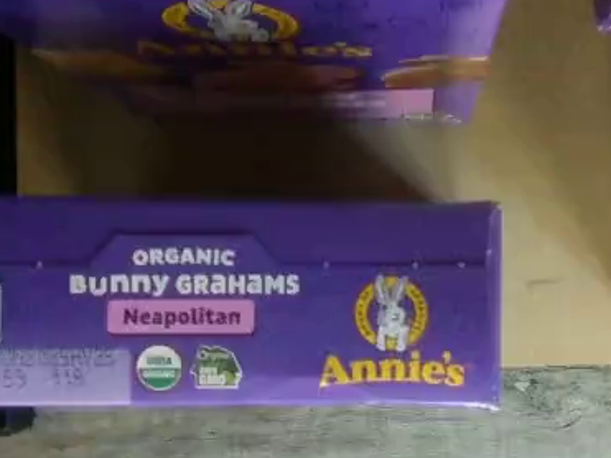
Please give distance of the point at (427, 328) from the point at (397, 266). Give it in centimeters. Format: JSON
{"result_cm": 1.5}
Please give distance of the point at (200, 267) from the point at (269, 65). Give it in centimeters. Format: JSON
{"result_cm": 9.7}
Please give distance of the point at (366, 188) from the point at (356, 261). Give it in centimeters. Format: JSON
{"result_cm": 20.5}
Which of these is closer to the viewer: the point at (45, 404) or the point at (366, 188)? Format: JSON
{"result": "point at (45, 404)"}
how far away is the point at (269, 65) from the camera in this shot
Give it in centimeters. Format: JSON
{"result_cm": 29.6}
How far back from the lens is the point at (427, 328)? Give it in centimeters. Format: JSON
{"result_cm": 21.2}
